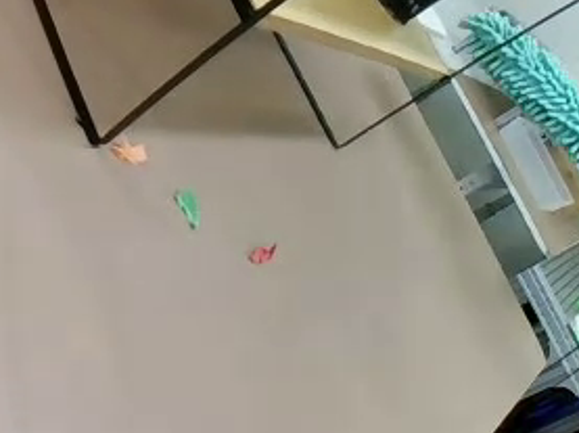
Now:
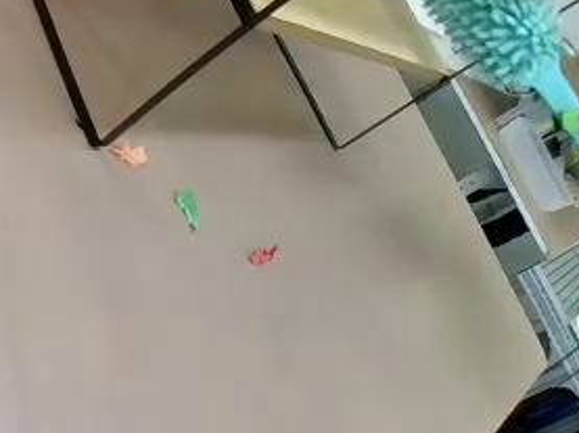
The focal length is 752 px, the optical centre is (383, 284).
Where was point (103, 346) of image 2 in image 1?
[102, 344]
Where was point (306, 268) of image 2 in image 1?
[305, 267]
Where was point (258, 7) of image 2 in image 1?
[257, 4]
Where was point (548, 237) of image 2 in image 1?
[548, 237]
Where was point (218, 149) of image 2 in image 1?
[218, 147]
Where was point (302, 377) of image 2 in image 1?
[301, 376]
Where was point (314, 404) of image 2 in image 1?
[313, 403]
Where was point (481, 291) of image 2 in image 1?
[480, 290]
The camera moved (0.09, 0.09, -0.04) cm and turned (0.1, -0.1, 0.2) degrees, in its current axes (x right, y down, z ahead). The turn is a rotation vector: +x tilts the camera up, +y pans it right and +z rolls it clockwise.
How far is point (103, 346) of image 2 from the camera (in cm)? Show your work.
Match in image 1: (102, 344)
Lens distortion: too large to triangulate
Depth ≈ 42.6 cm
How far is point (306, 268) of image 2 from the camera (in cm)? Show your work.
Match in image 1: (305, 267)
Lens distortion: small
Without the rotation = (305, 267) rotated by (-0.1, 0.1, -0.2) degrees = (306, 269)
Disparity in y = 269 - 268 = 1 px, too small to triangulate
Depth ≈ 68.5 cm
